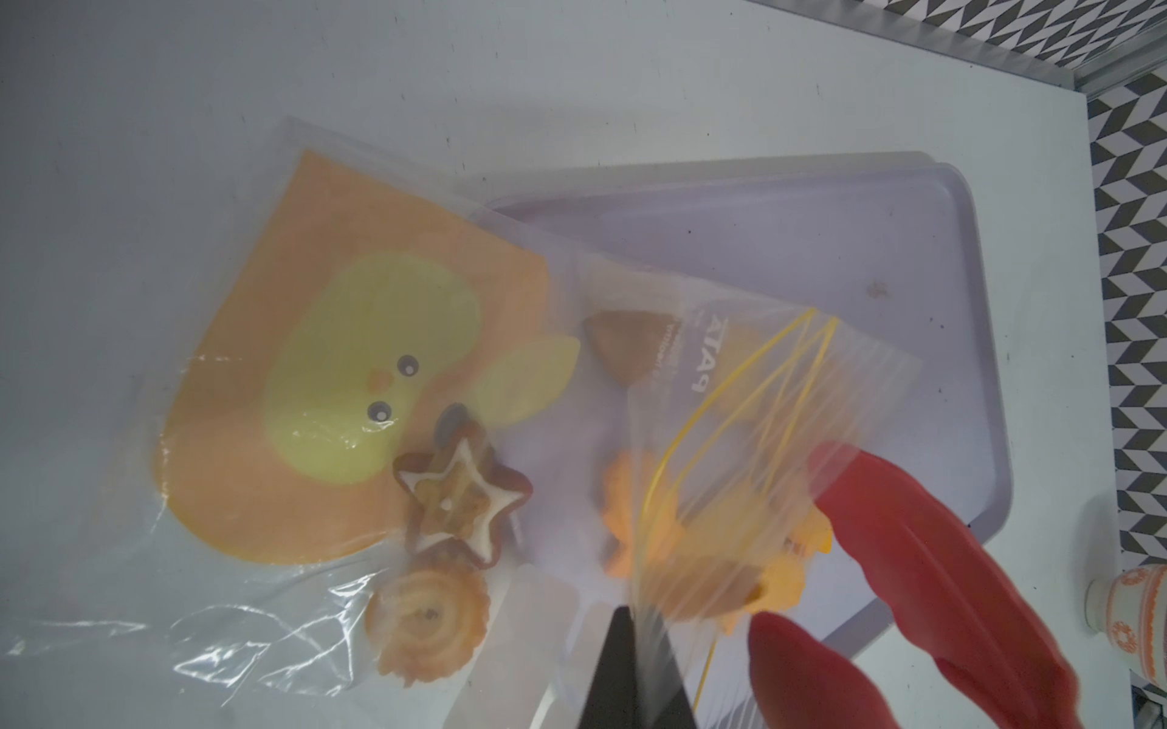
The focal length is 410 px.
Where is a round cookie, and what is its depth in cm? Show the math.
Pixel: (430, 624)
Edges: (411, 565), (448, 676)
Span in the image = √((448 − 411)² + (676 − 565)²) = 117 px
Actual span ≈ 4.1 cm
Distance from the camera = focal length × actual span ÷ span in the image = 410 × 4.1 ÷ 117 = 14.4 cm
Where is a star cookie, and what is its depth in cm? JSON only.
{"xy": [460, 499], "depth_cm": 15.1}
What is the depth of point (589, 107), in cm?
20.2
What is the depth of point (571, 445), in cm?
17.3
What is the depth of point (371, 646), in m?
0.152
